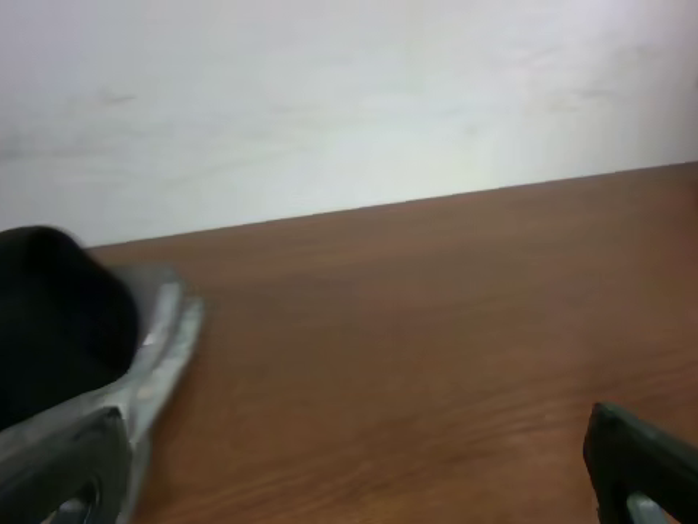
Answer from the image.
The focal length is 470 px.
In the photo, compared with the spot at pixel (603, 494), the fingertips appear higher.
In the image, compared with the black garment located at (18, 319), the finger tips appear lower.
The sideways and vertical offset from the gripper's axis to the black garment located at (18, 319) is 22.8 cm left and 9.9 cm down.
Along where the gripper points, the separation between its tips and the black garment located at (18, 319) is 19.2 cm.
